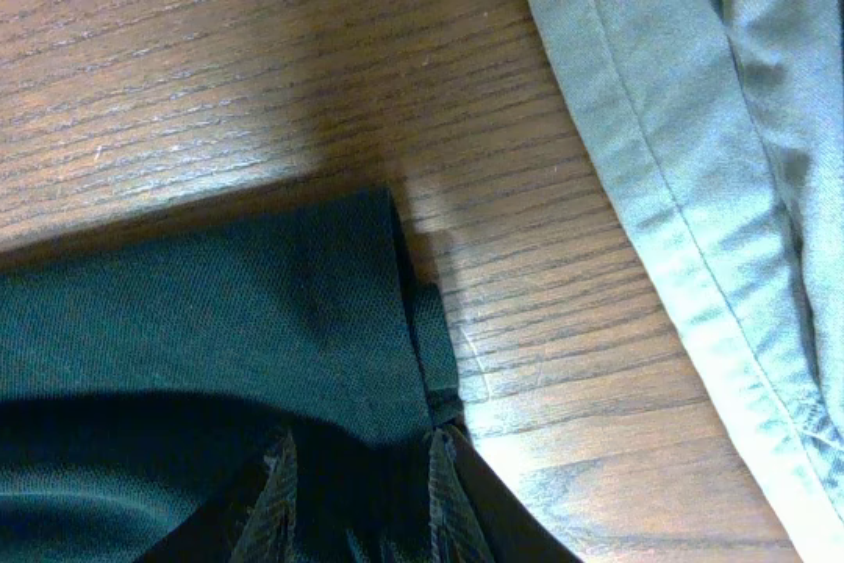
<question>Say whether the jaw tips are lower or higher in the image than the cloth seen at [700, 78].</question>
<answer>lower</answer>
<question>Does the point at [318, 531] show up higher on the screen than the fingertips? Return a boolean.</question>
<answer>false</answer>
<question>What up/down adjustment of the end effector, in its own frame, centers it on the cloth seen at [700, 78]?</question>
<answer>65 mm up</answer>
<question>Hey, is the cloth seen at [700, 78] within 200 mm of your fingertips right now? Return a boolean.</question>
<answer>true</answer>
